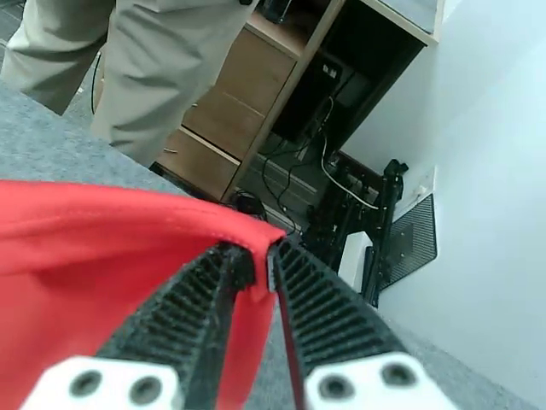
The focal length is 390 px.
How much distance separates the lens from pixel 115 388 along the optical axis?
0.237 ft

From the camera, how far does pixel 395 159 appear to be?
6.655ft

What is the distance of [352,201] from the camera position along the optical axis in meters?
1.787

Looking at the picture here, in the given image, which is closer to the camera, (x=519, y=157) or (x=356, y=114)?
(x=519, y=157)

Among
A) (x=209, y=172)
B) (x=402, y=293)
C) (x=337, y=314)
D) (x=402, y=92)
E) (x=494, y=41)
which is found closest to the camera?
(x=337, y=314)

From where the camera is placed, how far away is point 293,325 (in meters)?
0.094

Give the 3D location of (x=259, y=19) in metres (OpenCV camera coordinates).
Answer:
(-0.024, -0.517, 1.116)

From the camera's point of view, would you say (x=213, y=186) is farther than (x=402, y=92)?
No

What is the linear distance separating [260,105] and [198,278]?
1147 millimetres

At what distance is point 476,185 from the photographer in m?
1.251

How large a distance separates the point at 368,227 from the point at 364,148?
565mm

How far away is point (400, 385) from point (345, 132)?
6.180ft

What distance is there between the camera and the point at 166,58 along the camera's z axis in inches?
24.63

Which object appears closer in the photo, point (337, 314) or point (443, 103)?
point (337, 314)

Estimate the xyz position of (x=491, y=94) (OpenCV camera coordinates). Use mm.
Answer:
(862, -405, 1499)

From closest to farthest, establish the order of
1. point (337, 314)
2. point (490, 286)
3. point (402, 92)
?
point (337, 314)
point (490, 286)
point (402, 92)

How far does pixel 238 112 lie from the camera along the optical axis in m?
1.238

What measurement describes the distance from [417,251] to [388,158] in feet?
2.722

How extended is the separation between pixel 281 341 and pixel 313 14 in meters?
1.160

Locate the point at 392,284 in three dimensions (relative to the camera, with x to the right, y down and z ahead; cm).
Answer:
(43.9, 29.8, 136.6)

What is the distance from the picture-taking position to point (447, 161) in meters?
1.532

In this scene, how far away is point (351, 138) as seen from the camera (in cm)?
202.8
